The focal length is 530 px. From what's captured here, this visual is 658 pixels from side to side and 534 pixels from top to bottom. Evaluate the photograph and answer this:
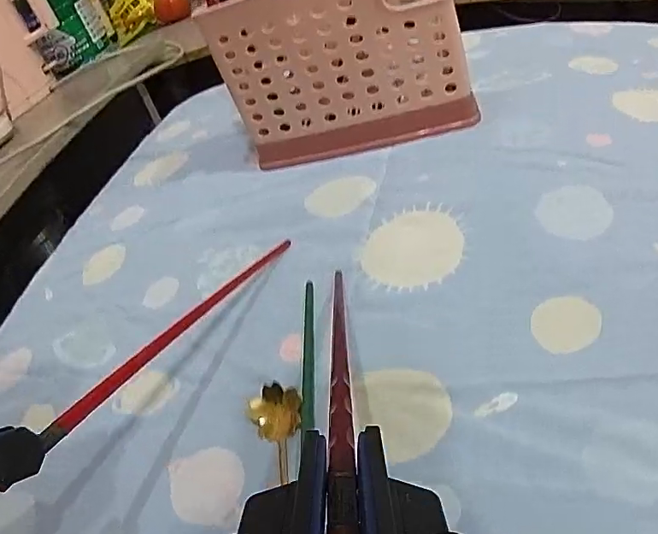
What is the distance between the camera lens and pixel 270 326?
30.0 cm

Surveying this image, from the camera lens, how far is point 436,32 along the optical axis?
354 millimetres

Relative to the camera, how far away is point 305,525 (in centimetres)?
8.4

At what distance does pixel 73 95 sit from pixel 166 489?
623 mm

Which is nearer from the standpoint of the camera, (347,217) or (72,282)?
(347,217)

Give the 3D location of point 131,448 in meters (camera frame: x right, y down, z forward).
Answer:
(-0.110, 0.098, 0.265)

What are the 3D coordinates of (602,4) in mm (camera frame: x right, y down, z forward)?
(353, -356, 571)

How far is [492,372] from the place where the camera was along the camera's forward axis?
0.761 feet

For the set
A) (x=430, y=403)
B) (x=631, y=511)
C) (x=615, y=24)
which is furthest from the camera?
(x=615, y=24)

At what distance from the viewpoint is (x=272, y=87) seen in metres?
0.39

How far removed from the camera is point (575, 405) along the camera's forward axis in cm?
20.5

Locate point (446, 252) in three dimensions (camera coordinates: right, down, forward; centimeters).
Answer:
(6.7, -0.9, 29.9)

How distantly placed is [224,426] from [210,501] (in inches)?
1.63

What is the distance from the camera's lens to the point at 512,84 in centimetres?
42.9

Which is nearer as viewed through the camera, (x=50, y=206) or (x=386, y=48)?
(x=386, y=48)

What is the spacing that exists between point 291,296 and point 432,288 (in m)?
0.08

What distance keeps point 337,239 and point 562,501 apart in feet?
0.69

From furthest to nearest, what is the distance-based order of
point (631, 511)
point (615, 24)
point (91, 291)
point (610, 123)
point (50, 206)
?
1. point (50, 206)
2. point (615, 24)
3. point (91, 291)
4. point (610, 123)
5. point (631, 511)

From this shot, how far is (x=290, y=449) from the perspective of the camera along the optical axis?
0.24 m

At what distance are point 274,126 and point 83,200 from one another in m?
0.48

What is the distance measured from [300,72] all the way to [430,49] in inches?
3.80

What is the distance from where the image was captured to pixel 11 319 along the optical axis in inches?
16.19

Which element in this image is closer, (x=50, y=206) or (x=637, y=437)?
(x=637, y=437)
